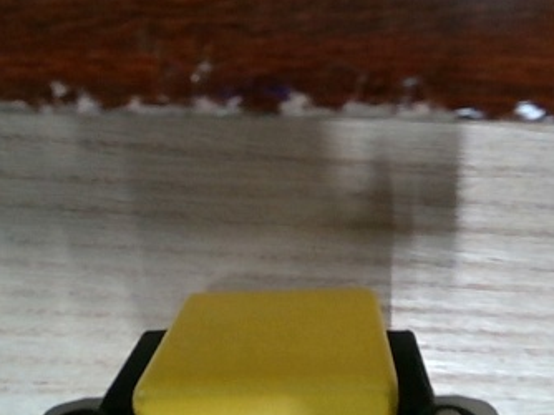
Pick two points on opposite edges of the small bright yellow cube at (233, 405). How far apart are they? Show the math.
Physical size ≈ 4.9 cm
Edges: (133, 405), (397, 405)
Size in pixels = 397 - 133 = 264 px
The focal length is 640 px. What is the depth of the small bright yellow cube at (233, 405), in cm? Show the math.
Depth = focal length · physical size / size in pixels = 640 · 4.9 / 264 = 11.9 cm
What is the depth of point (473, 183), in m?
0.166
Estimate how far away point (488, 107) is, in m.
0.075
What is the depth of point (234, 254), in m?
0.166
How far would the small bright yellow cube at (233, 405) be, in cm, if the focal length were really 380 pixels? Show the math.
Depth = focal length · physical size / size in pixels = 380 · 4.9 / 264 = 7.1 cm
